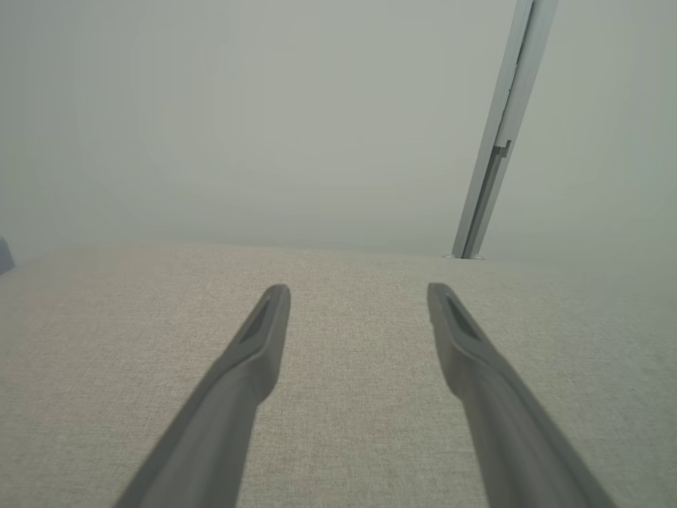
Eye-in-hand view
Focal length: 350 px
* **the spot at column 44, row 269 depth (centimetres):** 37.7
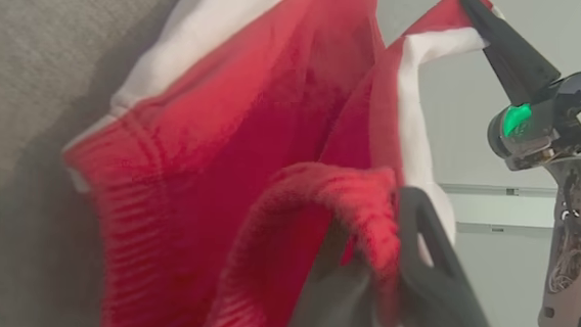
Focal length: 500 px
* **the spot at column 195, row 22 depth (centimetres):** 19.2
